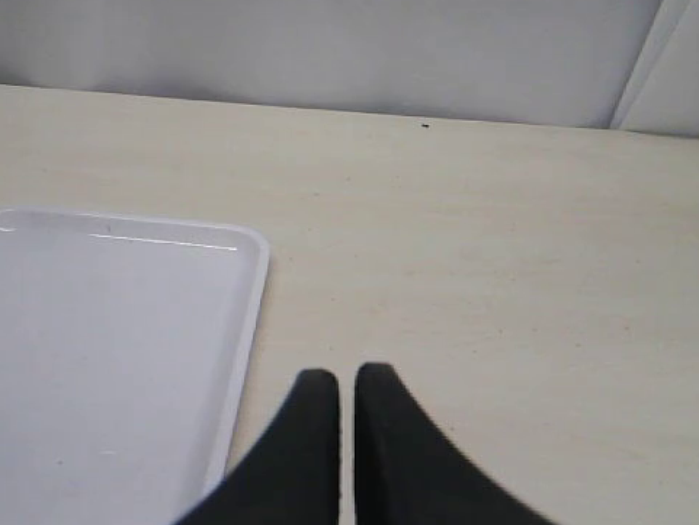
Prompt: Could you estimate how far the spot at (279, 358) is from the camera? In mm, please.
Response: 393 millimeters

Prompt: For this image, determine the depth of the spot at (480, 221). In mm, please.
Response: 536 millimeters

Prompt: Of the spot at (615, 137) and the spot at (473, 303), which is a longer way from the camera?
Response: the spot at (615, 137)

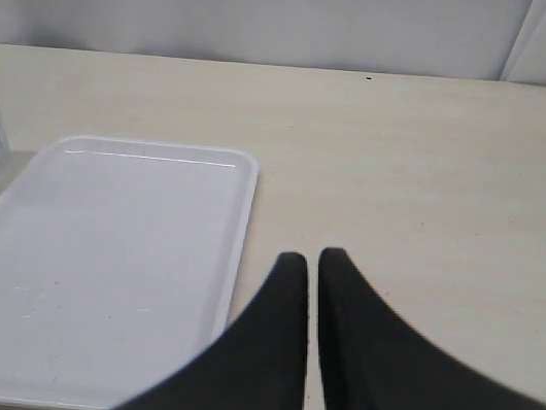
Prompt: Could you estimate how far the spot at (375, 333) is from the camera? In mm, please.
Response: 79 millimeters

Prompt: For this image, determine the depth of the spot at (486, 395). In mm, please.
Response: 60 millimeters

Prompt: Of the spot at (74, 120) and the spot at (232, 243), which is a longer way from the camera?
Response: the spot at (74, 120)

